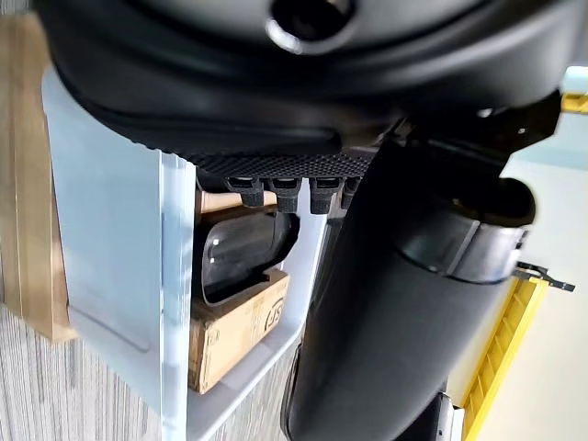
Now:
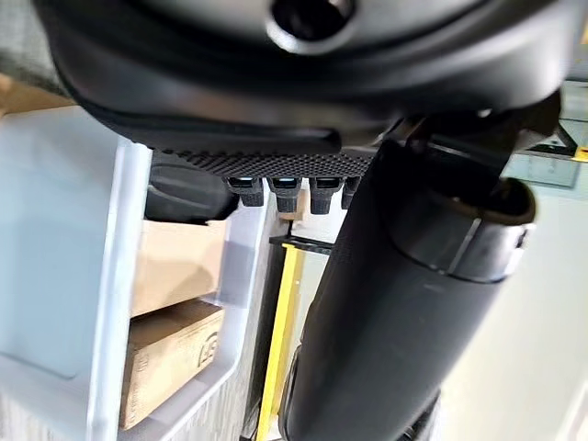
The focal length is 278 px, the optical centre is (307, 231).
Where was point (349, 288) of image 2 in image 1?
on the gripper
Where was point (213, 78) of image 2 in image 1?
on the gripper
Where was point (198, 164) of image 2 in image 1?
on the gripper
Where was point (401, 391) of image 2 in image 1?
on the gripper
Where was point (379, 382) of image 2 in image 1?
on the gripper
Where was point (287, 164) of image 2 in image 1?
on the gripper
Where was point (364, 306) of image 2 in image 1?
on the gripper
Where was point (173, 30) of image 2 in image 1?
on the gripper
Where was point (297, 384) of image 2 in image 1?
on the gripper
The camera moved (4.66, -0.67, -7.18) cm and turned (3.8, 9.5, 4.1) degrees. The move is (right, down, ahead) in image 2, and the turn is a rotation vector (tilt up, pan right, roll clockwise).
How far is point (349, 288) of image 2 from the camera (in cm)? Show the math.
Same point in image 1: it moves with the camera, so can't triangulate
Depth ≈ 7.2 cm
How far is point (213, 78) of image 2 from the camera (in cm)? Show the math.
Same point in image 1: it moves with the camera, so can't triangulate
Depth ≈ 4.9 cm
